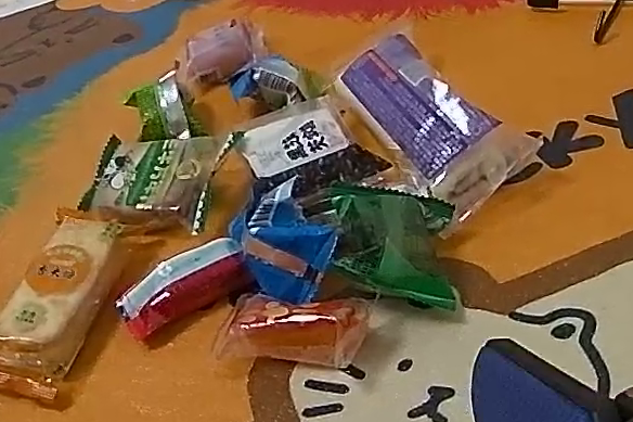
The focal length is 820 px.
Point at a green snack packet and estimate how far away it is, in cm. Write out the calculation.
Position in the image: (388, 229)
Endpoints: (385, 296), (400, 191)
Size in the image = sqrt((400 - 385)**2 + (296 - 191)**2) = 106 px
Physical size ~ 4.3 cm
Depth = focal length * physical size / size in the image = 820 * 4.3 / 106 = 33.3 cm
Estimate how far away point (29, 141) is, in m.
0.50
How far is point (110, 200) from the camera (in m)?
0.40
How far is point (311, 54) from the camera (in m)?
0.50
